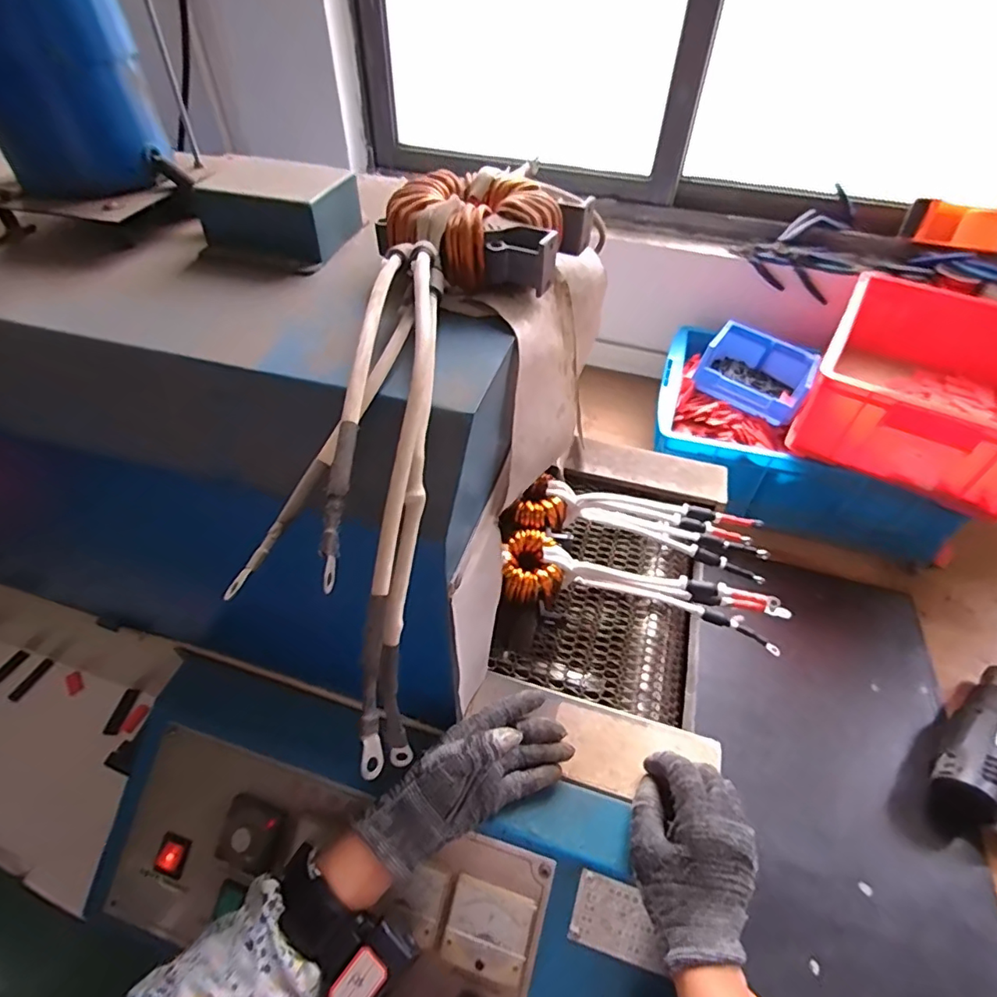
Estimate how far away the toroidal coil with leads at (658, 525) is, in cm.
62.2
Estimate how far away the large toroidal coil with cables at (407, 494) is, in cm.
30.9
